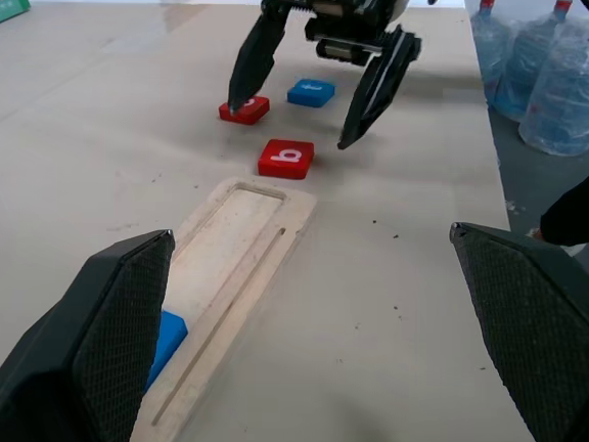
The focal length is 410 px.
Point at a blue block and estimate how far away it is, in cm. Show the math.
Pixel: (311, 92)
Opposite edges: (289, 90), (333, 96)
Apparent size = √((333 - 289)² + (96 - 90)²) = 44 px
Physical size ≈ 3.5 cm
Depth = focal length × physical size / apparent size = 410 × 3.5 / 44 = 32.6 cm
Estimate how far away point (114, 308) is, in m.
0.068
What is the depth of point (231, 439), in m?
0.133
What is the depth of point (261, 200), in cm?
23.2
